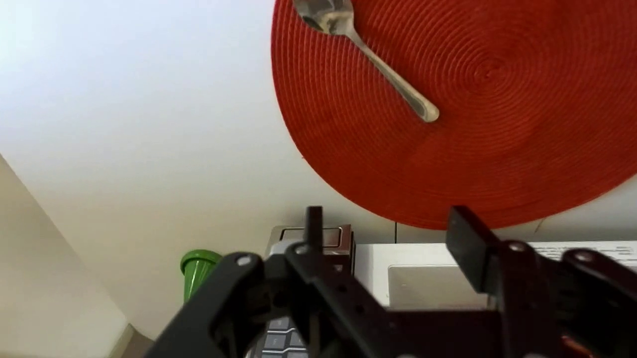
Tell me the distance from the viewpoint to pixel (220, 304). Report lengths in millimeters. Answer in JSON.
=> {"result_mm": 95}
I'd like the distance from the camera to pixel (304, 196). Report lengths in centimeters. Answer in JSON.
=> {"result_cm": 41.0}
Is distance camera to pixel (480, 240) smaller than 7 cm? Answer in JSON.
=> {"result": false}
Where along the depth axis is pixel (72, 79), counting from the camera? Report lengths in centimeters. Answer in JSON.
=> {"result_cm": 35.4}
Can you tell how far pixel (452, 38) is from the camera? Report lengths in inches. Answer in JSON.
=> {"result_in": 11.6}
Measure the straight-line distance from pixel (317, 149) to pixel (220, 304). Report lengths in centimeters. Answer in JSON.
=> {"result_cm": 28.2}
